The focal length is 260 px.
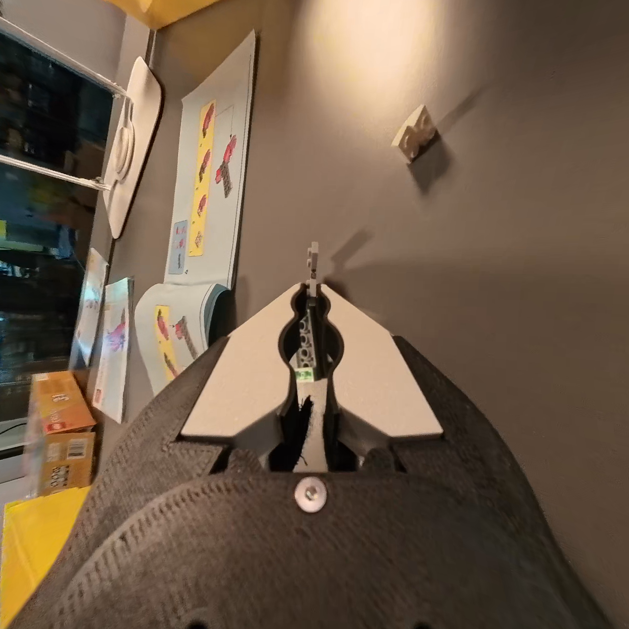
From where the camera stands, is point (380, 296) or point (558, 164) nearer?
point (558, 164)

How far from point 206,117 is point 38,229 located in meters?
5.067

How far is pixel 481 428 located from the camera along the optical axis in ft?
0.217

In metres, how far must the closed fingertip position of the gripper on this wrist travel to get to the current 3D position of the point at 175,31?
0.384

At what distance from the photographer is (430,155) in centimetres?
11.8

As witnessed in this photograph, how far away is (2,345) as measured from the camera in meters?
3.059

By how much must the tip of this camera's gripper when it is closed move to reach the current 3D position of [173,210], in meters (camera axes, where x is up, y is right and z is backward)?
(0.097, -0.153, -0.134)

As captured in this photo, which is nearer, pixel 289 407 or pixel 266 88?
pixel 289 407

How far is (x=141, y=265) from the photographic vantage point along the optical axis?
344 mm

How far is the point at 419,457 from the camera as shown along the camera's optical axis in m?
0.060

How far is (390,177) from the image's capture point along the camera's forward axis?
5.11 inches

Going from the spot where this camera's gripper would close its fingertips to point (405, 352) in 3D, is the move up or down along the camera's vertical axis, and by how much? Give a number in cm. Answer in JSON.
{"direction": "down", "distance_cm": 2.8}

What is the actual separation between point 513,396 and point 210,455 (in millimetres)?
103

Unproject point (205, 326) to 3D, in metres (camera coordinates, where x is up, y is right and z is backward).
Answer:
(-0.009, -0.080, -0.194)

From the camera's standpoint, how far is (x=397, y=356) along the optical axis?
0.088 metres

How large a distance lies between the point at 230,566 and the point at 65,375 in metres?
0.743

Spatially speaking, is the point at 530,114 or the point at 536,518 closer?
the point at 536,518

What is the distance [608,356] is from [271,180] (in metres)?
0.194

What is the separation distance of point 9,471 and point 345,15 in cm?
400.2

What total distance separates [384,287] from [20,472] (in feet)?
13.062

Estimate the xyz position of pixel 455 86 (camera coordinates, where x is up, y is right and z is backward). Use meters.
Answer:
(0.097, 0.060, -0.112)

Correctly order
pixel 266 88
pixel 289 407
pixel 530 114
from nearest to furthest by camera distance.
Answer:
pixel 289 407 → pixel 530 114 → pixel 266 88

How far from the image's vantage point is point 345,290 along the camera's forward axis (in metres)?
0.144

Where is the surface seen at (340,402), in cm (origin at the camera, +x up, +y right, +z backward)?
(-2.4, 0.7, -7.2)

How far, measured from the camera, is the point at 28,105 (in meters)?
2.859

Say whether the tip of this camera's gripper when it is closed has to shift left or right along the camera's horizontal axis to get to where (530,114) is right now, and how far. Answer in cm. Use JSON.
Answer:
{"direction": "right", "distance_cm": 7.8}

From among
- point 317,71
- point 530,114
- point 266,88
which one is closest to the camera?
point 530,114
